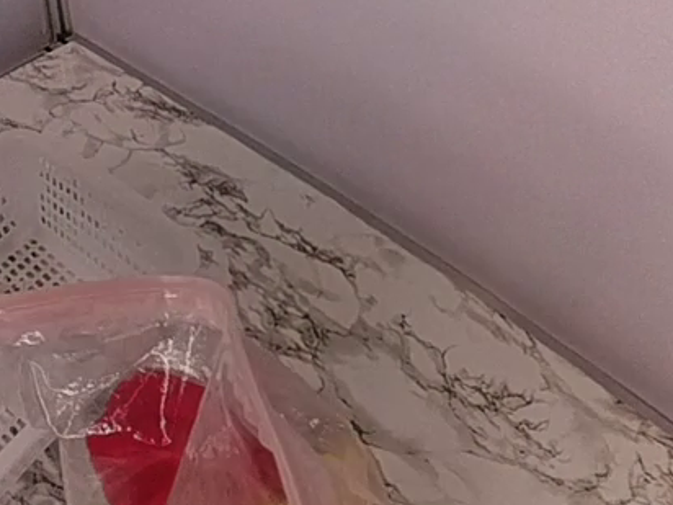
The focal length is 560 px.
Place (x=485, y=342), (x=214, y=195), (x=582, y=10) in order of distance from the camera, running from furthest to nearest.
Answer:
(x=214, y=195), (x=485, y=342), (x=582, y=10)

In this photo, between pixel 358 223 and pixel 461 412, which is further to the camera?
pixel 358 223

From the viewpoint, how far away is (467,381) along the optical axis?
493 mm

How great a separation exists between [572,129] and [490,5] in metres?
0.119

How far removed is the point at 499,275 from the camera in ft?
1.836

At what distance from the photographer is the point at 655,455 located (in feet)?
1.536

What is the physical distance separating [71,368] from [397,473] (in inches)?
12.76

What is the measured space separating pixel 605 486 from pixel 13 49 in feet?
3.195

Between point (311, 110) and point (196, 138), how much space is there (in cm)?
14.9

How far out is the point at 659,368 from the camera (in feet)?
1.601

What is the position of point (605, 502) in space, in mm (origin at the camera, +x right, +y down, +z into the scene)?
(243, 221, 432)

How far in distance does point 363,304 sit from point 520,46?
272mm

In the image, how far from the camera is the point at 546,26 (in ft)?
1.272

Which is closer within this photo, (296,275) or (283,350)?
(283,350)

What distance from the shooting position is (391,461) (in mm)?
435

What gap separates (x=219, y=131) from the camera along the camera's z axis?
0.657 meters

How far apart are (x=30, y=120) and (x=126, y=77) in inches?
5.73

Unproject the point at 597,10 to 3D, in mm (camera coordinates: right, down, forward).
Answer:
(189, -176, 355)

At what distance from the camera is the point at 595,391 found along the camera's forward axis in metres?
0.506

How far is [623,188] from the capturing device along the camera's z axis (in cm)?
42.2

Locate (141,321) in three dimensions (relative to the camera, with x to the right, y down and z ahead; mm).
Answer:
(-62, 22, 172)

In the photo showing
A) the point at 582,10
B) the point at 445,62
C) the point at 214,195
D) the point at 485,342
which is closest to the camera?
the point at 582,10

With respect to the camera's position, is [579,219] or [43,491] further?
[579,219]
